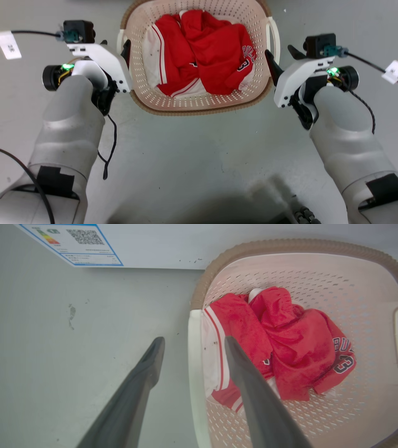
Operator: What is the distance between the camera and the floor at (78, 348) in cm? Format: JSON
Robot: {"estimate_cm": 24.7}
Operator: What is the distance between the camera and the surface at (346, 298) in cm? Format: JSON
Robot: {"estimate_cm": 24.3}
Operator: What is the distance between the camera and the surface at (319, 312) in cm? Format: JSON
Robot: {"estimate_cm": 26.2}
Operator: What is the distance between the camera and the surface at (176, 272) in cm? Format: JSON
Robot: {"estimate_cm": 27.5}
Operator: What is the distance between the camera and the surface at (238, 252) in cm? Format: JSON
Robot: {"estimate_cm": 15.9}
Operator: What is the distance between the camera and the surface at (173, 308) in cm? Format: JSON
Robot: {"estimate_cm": 26.8}
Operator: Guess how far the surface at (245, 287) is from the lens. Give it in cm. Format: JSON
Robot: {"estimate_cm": 24.9}
